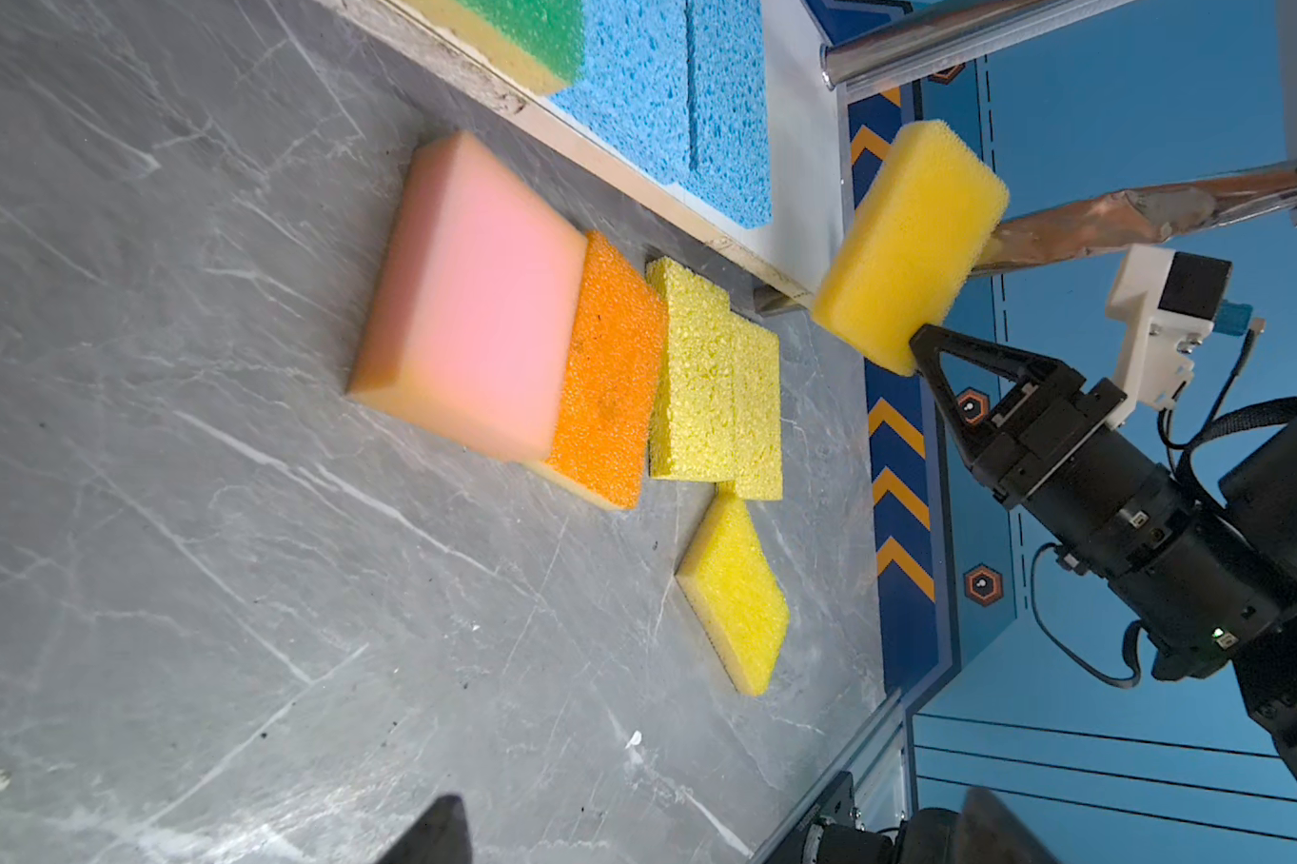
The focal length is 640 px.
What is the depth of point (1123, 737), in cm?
69.0
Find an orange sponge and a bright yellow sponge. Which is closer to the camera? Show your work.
Orange sponge: pixel (621, 318), depth ≈ 32.7 cm
Bright yellow sponge: pixel (692, 421), depth ≈ 38.8 cm
Comparison: 32.7 < 38.8
Answer: orange sponge
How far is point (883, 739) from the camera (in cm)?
72.2
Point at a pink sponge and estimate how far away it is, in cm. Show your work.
Location: (463, 353)
Endpoints: (384, 268), (573, 321)
Apparent size = √((573 − 384)² + (321 − 268)²) = 196 px
True size ≈ 7.4 cm
Depth = focal length × true size ÷ apparent size = 640 × 7.4 ÷ 196 = 24.2 cm
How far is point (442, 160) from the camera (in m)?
0.236
